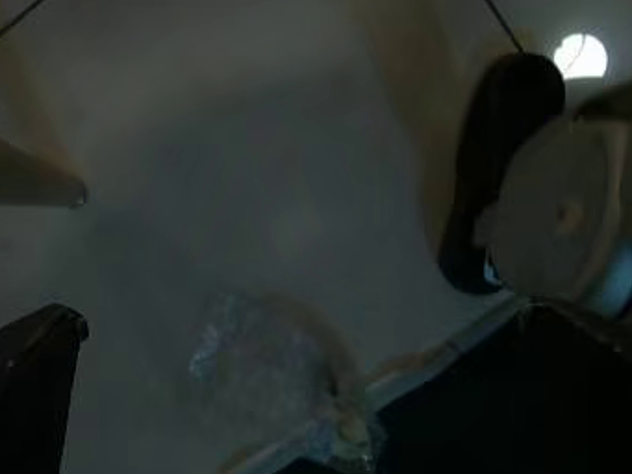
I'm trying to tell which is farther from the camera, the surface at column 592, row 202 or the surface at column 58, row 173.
surface at column 58, row 173
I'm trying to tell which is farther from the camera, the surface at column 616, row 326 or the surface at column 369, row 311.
surface at column 369, row 311
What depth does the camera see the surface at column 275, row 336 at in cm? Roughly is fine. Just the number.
63
